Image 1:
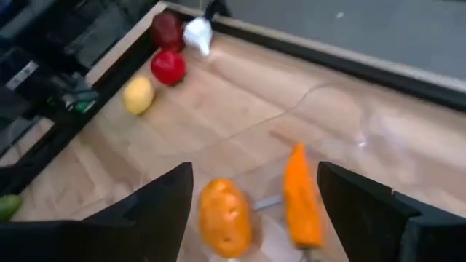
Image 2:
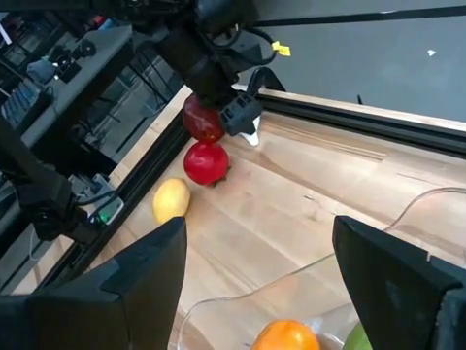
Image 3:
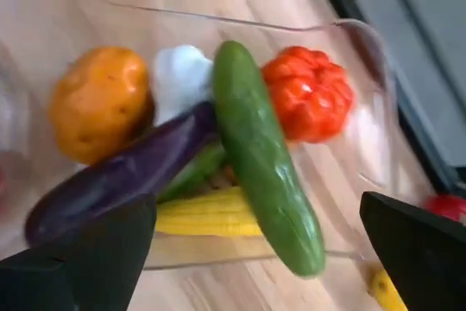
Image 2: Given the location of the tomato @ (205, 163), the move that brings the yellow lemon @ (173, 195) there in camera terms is 5.0 cm right, 5.0 cm up and 0.5 cm back.
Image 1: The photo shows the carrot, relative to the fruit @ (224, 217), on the right.
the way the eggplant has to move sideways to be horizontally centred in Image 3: right.
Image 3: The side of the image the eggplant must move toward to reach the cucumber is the right.
